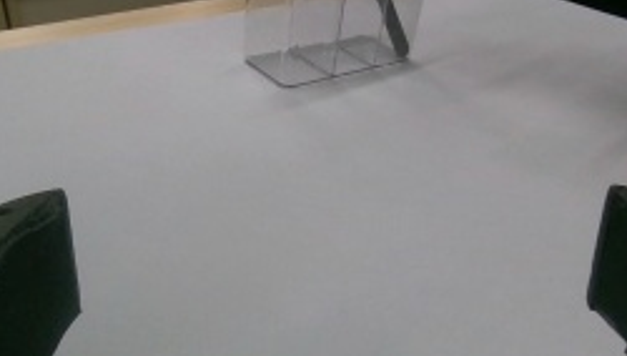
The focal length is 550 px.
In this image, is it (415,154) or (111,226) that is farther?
(415,154)

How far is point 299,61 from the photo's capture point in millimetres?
373

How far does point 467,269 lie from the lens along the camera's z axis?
0.821ft

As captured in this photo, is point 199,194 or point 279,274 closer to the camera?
point 279,274

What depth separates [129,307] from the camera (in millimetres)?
209

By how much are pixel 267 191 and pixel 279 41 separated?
131 mm

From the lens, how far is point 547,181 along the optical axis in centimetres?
31.8

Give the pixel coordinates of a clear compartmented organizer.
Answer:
(299, 16)

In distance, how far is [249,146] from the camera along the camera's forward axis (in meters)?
0.314

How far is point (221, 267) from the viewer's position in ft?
0.764

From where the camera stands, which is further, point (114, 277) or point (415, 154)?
point (415, 154)

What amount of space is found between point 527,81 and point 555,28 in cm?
15.3

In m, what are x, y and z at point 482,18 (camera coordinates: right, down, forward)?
(0.168, -0.159, 0.552)

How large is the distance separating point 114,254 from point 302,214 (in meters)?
0.090

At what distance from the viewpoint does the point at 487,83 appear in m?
0.424

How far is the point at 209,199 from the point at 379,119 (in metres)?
0.139

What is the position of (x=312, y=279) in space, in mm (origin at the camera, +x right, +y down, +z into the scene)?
(-1, 43, 233)

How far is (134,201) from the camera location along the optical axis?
0.261m
